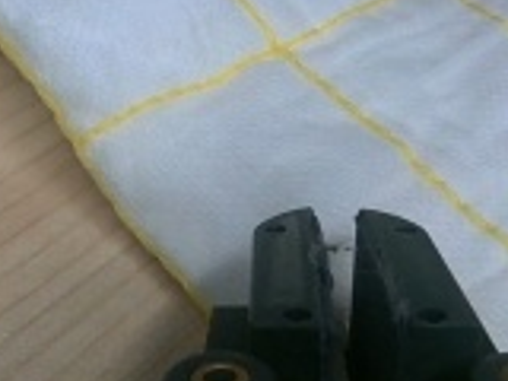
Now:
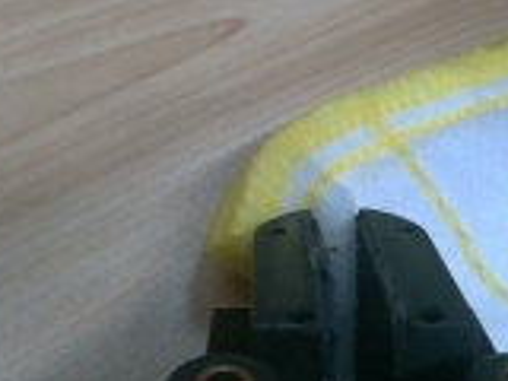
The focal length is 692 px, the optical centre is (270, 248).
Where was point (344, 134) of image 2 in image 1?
out of view
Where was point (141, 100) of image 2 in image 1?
out of view
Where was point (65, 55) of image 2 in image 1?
out of view
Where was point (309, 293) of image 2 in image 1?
on the gripper
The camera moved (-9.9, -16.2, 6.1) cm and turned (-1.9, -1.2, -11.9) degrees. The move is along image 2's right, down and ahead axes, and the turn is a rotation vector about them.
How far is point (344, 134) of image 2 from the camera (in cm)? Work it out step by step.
In image 1: out of view, so can't triangulate
Depth by eye ~ 11.1 cm
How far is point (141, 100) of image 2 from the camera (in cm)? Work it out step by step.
In image 1: out of view, so can't triangulate
Depth by eye ~ 12.6 cm
